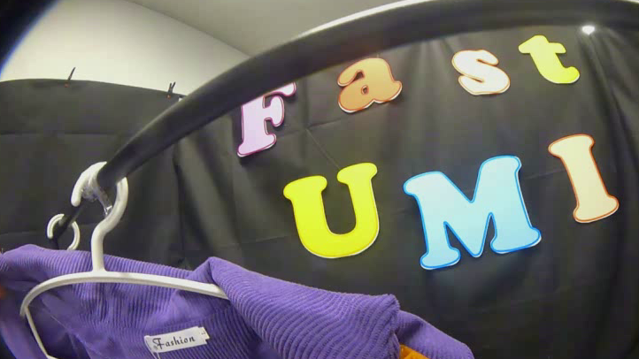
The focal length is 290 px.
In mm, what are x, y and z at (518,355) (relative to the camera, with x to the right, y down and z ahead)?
(567, 593, 529)

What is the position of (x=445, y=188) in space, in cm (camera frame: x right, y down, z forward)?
(34.8, 2.4, 73.0)

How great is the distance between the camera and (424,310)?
0.675m

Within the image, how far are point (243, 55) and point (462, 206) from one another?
2878 millimetres

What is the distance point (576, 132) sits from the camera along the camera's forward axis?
60.2 centimetres

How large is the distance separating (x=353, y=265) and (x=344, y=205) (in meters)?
0.211

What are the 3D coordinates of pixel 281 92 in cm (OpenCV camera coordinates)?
(-16.2, -39.0, 107.2)

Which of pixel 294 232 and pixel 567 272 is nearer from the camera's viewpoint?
pixel 567 272

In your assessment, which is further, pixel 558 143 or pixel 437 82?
pixel 437 82

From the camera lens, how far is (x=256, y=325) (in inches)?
4.87

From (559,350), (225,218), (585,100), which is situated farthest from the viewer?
(225,218)

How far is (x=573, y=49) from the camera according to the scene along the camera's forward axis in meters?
0.654

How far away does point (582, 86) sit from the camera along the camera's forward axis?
61.7 cm

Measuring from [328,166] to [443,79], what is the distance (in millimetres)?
514

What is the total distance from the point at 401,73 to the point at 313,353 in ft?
3.244

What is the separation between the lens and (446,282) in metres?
0.669

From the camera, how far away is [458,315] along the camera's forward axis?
63.0cm

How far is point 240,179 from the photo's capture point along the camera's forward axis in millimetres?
1086

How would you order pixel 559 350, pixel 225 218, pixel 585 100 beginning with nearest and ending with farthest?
pixel 559 350 → pixel 585 100 → pixel 225 218

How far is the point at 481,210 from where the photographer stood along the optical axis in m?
0.670

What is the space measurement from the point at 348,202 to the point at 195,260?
2.431 ft

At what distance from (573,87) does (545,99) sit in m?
0.150

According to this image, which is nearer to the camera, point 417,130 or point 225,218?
point 417,130
